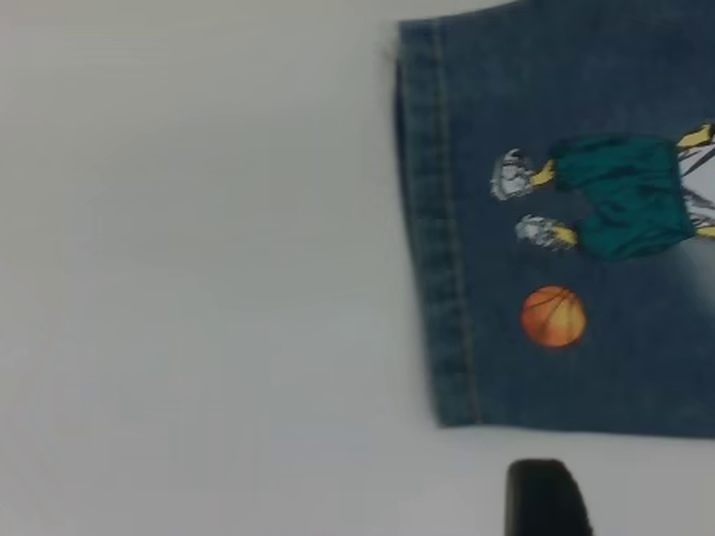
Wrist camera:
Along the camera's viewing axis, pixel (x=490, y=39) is 0.44 metres out.
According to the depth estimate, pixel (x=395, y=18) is 0.47 metres from the camera.
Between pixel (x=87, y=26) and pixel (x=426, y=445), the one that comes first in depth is pixel (x=426, y=445).
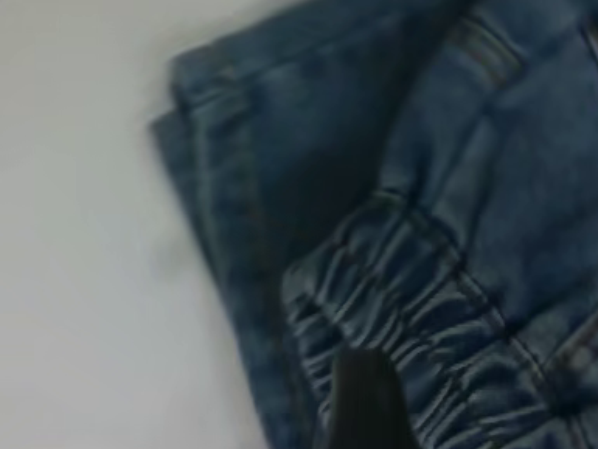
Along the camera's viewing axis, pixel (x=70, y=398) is 0.33 metres out.
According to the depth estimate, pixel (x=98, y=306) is 0.32 metres from the camera.
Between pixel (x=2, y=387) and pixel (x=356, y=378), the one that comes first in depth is pixel (x=356, y=378).
